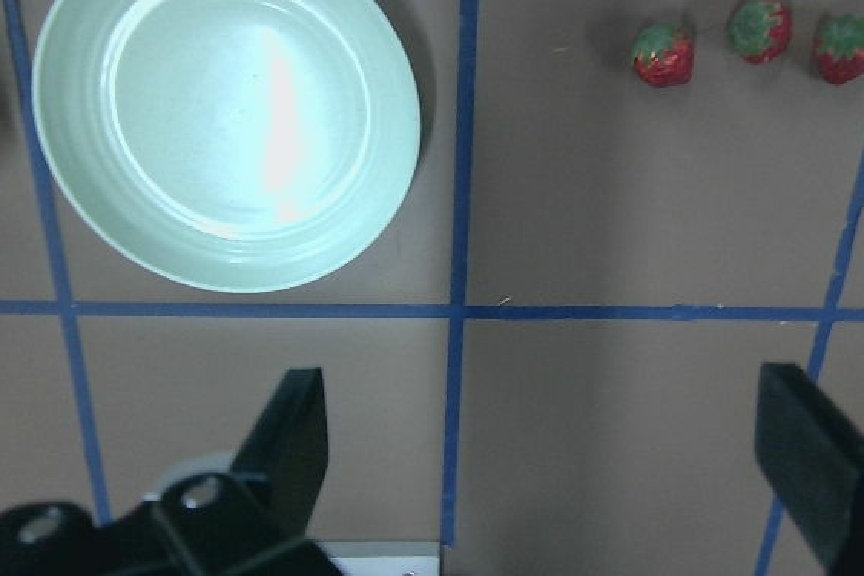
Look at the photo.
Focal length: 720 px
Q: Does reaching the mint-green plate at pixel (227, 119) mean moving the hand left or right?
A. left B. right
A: A. left
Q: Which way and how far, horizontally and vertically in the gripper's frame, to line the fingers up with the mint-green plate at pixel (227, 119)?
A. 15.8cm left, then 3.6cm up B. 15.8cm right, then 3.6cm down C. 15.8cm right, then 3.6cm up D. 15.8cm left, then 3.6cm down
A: A. 15.8cm left, then 3.6cm up
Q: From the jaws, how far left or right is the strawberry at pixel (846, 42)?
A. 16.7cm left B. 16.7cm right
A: B. 16.7cm right
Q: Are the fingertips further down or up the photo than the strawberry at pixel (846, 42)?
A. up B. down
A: B. down
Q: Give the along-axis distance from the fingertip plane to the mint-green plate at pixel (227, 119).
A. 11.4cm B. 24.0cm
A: B. 24.0cm
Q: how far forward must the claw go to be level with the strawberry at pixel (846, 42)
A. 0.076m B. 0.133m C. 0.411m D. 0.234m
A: D. 0.234m
